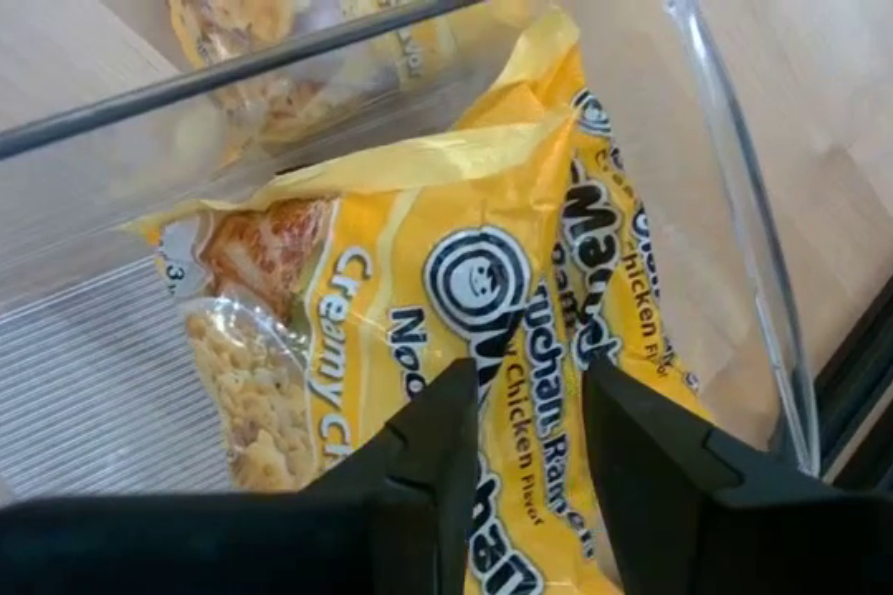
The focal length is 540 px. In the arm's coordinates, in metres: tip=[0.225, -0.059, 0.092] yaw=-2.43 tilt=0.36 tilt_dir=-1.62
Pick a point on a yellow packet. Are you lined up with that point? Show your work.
Yellow packet: at (457, 283)
Spot straight below the gripper: (521, 374)
Error right in the image ≈ -0.016 m
Error up in the image ≈ 0.022 m
Image right, in the arm's axes = (cos(yaw), sin(yaw)) = (cos(-2.43), sin(-2.43)) = (-0.757, -0.653)
Image up, in the arm's axes = (-sin(yaw), cos(yaw)) = (0.653, -0.757)
Move = error right · image right + error up · image up = -0.016 · (-0.757, -0.653) + 0.022 · (0.653, -0.757) = (0.026, -0.006) m
New position = tip + move = (0.225, -0.059) + (0.026, -0.006) = (0.251, -0.065) m
Distance to move = √(0.026² + (-0.006)²) = 0.027 m
Lined up (within 0.02 m)? 0.027 ≥ 0.02, so no
